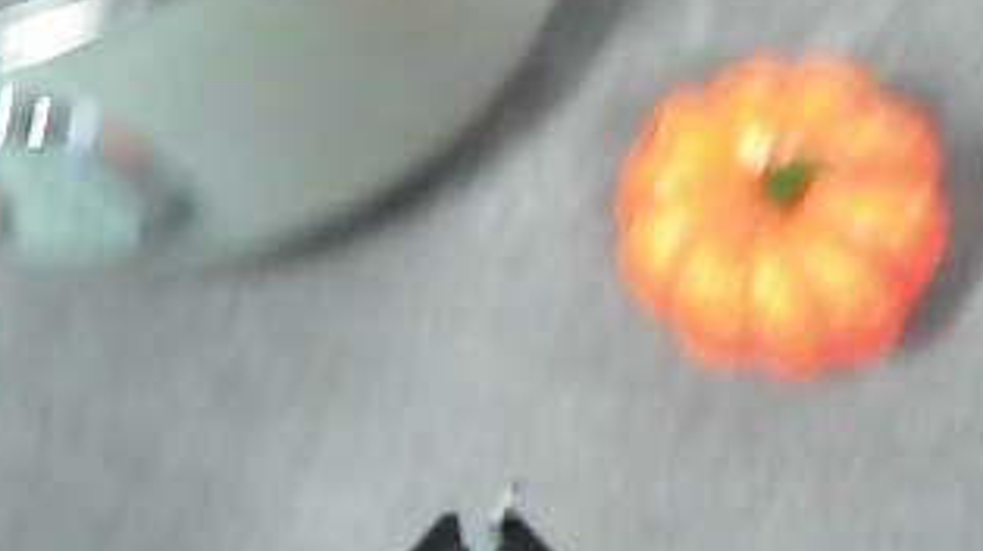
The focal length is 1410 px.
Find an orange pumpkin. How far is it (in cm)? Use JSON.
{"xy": [777, 201], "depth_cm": 34.2}
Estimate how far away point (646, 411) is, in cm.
38.6
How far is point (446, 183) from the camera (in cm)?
43.5
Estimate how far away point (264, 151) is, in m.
0.372
